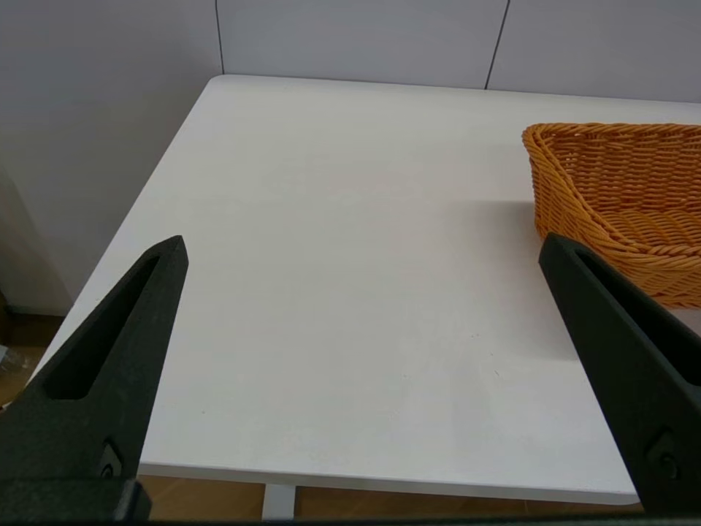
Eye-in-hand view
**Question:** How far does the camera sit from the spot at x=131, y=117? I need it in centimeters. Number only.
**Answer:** 74.7

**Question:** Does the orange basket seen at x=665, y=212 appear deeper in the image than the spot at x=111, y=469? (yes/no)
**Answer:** Yes.

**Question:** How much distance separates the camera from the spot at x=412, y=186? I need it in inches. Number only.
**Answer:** 20.1

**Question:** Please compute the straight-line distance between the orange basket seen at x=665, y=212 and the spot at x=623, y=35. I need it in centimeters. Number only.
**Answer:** 32.4

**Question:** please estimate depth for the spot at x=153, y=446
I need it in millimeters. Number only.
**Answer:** 281

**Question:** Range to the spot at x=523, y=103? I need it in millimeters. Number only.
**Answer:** 690

